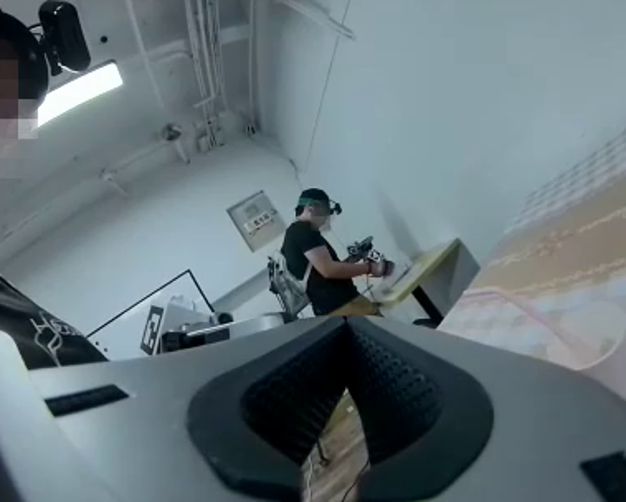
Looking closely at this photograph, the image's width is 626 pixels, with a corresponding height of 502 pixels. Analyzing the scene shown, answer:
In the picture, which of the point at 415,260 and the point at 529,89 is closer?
the point at 529,89

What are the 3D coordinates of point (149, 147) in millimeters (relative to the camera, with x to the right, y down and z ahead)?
(-1285, -722, 1674)

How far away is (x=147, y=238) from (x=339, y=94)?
1.73 meters

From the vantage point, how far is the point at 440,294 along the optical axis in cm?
152.4

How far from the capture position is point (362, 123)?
1.17 meters

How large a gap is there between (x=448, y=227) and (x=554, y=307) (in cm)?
95.2

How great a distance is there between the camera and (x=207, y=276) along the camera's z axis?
6.053ft

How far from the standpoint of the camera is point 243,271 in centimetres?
189.1

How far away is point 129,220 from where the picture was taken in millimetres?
1793

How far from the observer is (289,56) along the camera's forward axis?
125.3 cm

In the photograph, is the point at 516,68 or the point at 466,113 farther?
the point at 466,113

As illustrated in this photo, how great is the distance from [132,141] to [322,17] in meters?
1.61

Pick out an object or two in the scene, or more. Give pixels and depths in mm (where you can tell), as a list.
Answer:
- pink straw [522, 307]: 358 mm
- cup [595, 344]

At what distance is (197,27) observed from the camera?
1.09 meters

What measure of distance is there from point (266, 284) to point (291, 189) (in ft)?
2.59

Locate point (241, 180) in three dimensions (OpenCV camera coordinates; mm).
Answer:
(-592, -555, 1976)

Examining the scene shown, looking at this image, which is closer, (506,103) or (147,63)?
(506,103)

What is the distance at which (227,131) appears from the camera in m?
1.93
